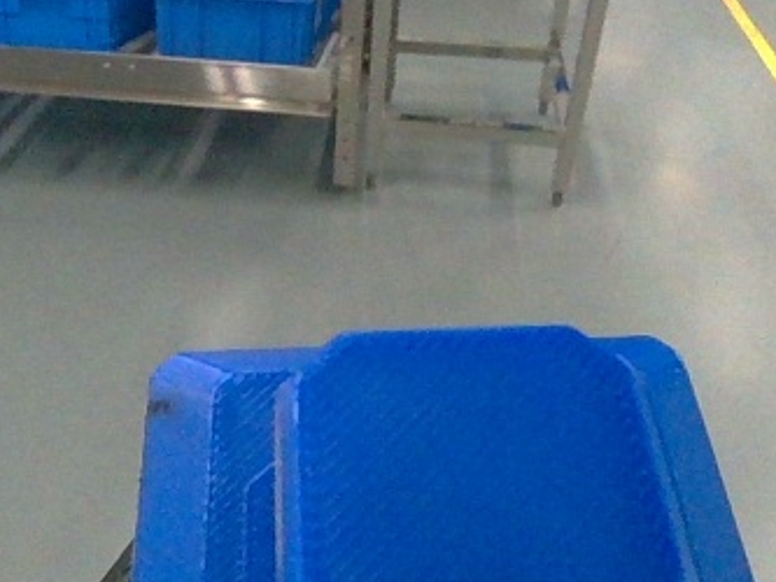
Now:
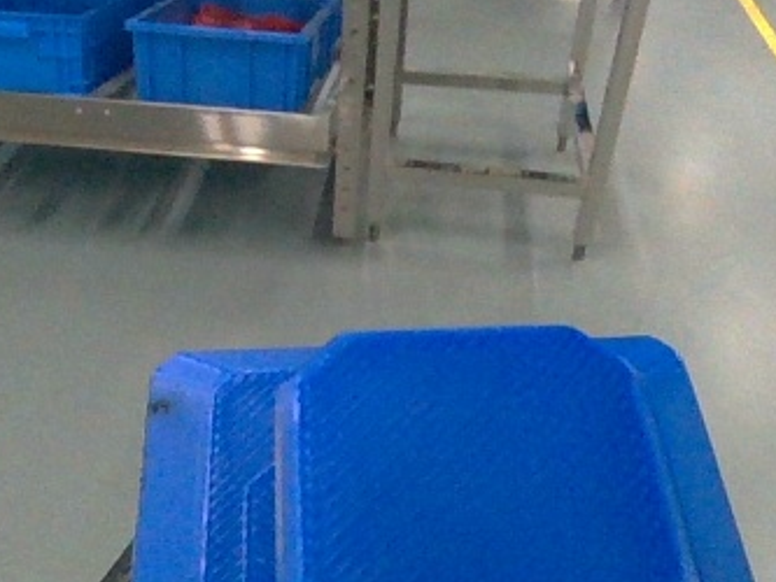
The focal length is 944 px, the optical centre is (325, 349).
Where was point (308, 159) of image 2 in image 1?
[312, 108]
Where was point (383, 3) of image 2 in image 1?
out of view
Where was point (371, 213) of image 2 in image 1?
[369, 163]
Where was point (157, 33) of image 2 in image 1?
out of view
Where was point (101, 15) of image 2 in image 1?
out of view
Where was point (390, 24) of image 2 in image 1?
out of view
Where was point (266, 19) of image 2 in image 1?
out of view
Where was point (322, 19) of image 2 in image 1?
out of view
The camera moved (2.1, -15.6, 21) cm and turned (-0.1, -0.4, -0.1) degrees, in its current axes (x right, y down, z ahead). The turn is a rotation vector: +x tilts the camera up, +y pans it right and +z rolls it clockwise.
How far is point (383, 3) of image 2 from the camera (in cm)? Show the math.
Match in image 1: out of view, so can't triangulate
Estimated depth ≈ 183.9 cm
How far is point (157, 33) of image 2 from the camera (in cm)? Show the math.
Match in image 1: out of view, so can't triangulate
Estimated depth ≈ 179.4 cm
